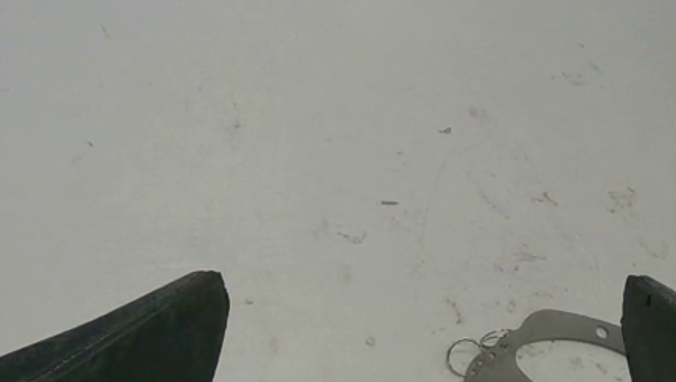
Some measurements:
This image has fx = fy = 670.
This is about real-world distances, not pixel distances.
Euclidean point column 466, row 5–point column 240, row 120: 10.8in
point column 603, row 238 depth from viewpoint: 19.2in
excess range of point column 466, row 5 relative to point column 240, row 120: 5.5in
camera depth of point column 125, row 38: 21.6in
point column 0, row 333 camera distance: 15.3in
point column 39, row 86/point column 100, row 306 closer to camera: Point column 100, row 306
